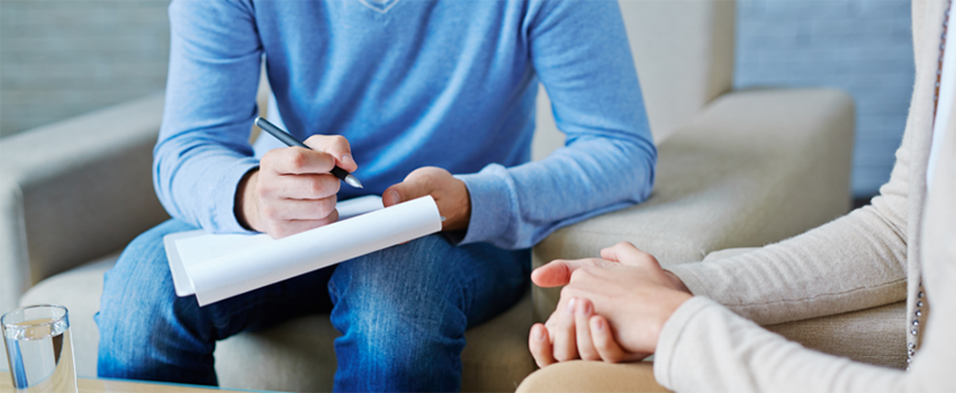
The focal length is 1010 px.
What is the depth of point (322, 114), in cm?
126.6
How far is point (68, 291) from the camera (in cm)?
132.5
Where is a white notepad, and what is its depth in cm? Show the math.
Pixel: (291, 252)
Endpoints: (172, 275), (440, 216)
Apparent size = √((440 − 172)² + (275 − 216)²) = 274 px
True size ≈ 24.9 cm
Distance = focal length × true size ÷ apparent size = 1010 × 24.9 ÷ 274 = 91.8 cm
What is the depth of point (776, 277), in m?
0.913
